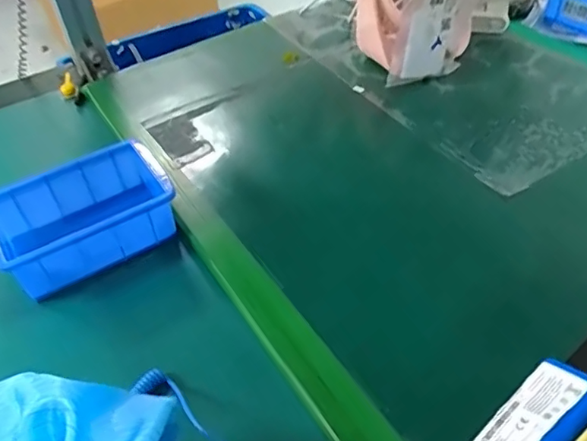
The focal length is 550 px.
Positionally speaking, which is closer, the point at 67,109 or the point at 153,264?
the point at 153,264

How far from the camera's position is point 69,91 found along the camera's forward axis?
63.8 centimetres

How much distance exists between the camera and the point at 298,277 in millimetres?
640

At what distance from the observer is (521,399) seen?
274 millimetres

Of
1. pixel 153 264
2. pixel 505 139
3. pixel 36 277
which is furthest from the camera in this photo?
pixel 505 139

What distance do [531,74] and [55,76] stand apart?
55.1cm

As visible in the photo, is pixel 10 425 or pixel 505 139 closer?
pixel 10 425

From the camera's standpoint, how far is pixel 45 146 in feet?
2.158

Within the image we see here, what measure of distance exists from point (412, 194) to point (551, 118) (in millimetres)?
167

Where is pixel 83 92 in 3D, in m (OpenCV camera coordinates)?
(-0.235, -0.143, 0.614)

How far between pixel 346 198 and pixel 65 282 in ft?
1.088

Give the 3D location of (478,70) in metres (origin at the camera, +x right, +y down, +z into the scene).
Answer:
(0.210, -0.170, 0.625)

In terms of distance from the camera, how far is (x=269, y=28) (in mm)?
649

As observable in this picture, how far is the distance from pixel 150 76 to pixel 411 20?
11.72 inches

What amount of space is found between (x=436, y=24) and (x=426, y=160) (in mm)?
146

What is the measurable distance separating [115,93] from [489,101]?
0.408m

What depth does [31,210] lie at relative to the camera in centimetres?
47.3

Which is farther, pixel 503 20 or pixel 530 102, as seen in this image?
pixel 503 20

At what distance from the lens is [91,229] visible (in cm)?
41.8

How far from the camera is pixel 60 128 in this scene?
640 mm

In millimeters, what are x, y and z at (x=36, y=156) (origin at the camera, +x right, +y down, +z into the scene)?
(-310, -78, 665)

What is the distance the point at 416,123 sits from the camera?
0.607 m

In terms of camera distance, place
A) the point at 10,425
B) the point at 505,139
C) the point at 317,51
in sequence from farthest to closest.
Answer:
the point at 317,51, the point at 505,139, the point at 10,425
